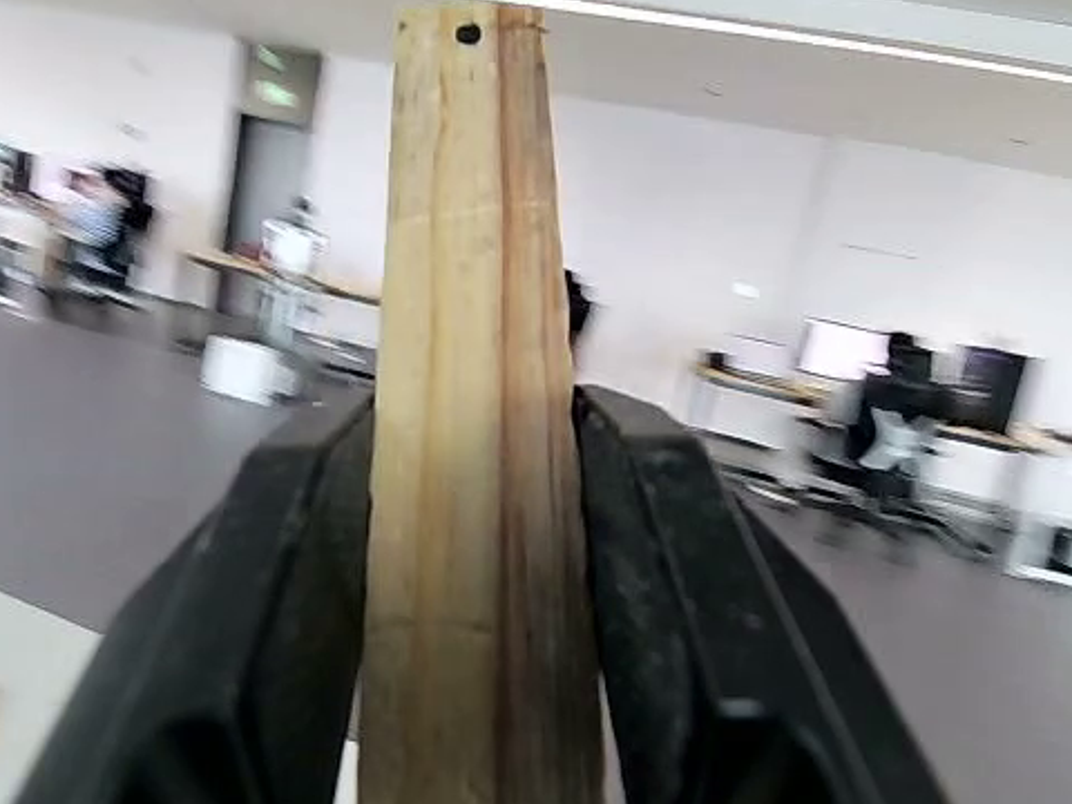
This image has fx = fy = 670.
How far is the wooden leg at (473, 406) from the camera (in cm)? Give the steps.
Real span ≈ 2.6 cm
Edge pixels: (374, 406), (570, 406)
Apparent span = 570 - 374 = 196 px
Depth = focal length × real span / apparent span = 670 × 2.6 / 196 = 8.9 cm
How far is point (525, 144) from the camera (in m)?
0.103
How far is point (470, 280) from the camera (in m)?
0.095
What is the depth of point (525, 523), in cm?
8.3
